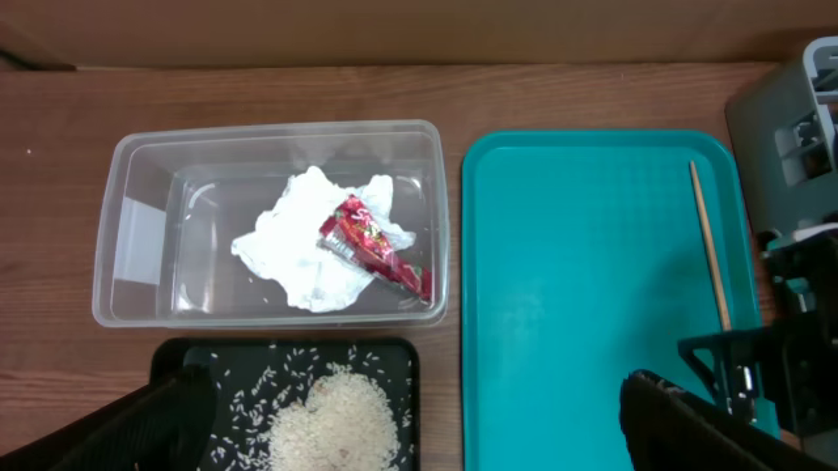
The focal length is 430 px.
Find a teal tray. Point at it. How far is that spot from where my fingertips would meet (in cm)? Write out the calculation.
Where the fingertips would meet: pixel (416, 386), depth ≈ 9.5 cm
Teal tray: pixel (589, 285), depth ≈ 46.1 cm
Ahead = object depth − fingertip depth = 46.1 − 9.5 = 36.6 cm
Right of the fingertips ≈ 18.4 cm
Down from the fingertips ≈ 2.0 cm
Straight-line distance = √(ahead² + right² + down²) = √(36.6² + 18.4² + 2.0²) = 41.0 cm
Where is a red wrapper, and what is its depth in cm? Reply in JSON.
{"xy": [354, 240], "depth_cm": 42.9}
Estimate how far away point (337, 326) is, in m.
0.45
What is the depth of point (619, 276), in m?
0.46
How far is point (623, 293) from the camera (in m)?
0.46
